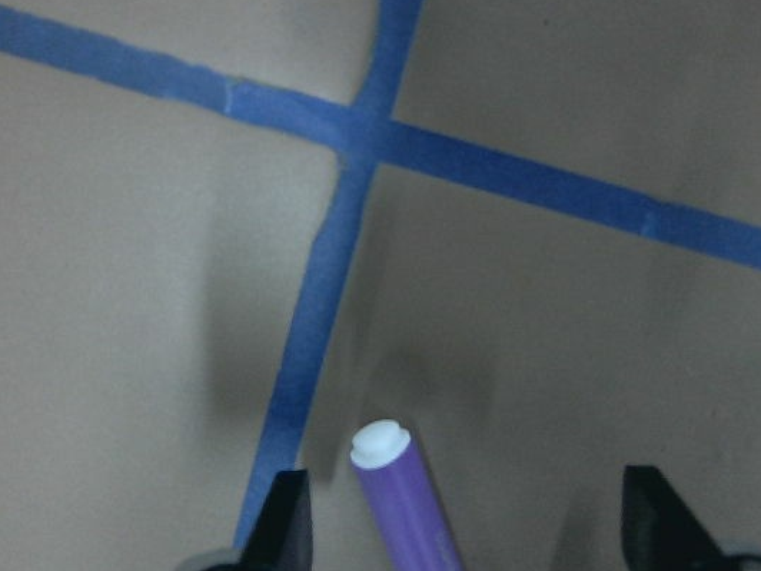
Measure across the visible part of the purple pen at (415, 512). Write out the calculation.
Actual size ≈ 1.6 cm
Edge pixels: (378, 528), (439, 503)
Size in the image = √((439 - 378)² + (528 - 503)²) = 66 px
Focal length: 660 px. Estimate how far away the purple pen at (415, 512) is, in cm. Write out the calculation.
Depth = focal length · actual size / size in the image = 660 · 1.6 / 66 = 16.0 cm
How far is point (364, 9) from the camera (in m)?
0.150
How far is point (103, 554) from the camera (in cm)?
17.2
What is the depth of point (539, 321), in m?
0.165
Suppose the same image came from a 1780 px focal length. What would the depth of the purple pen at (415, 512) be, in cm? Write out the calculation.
Depth = focal length · actual size / size in the image = 1780 · 1.6 / 66 = 43.2 cm
